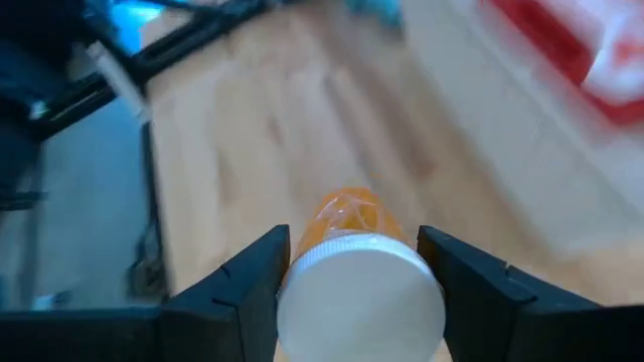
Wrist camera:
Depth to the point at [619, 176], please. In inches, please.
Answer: That's 7.6 in.
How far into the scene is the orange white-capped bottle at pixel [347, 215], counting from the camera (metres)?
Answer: I'd say 0.107 m.
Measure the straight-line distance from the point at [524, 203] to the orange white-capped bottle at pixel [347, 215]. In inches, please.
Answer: ~12.2 in
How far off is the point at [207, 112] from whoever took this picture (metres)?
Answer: It's about 0.573 m away.
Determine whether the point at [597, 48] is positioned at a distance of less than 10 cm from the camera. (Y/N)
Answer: N.
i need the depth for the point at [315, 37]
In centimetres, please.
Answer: Around 56.0 cm.
